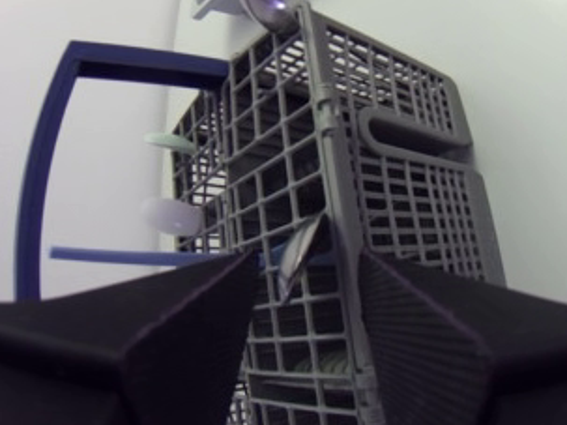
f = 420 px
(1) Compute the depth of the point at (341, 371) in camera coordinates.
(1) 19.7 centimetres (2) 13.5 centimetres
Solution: (2)
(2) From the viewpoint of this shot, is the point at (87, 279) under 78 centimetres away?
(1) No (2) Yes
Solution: (2)
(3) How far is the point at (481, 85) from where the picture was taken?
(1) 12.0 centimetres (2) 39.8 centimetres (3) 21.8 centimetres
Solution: (3)
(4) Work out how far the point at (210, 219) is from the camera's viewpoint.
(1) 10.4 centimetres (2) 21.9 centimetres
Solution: (2)
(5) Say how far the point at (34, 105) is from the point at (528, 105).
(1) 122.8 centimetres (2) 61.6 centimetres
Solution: (2)
